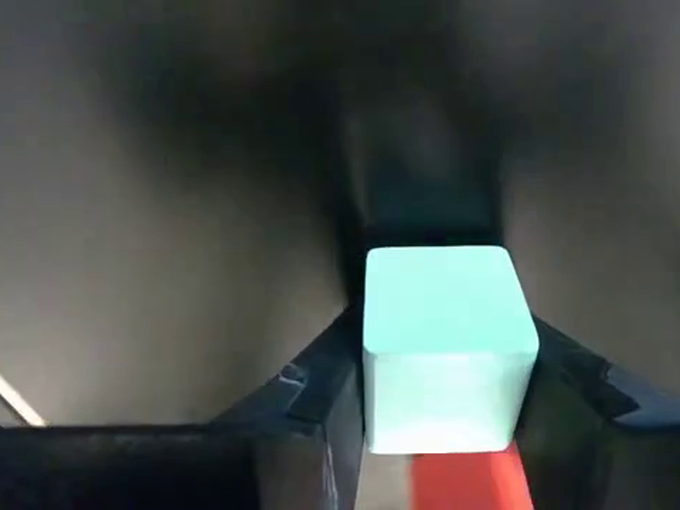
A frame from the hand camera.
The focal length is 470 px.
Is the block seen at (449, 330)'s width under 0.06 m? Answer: yes
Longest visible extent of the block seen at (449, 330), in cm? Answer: Looks like 4 cm.
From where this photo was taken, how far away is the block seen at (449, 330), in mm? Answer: Depth: 81 mm.
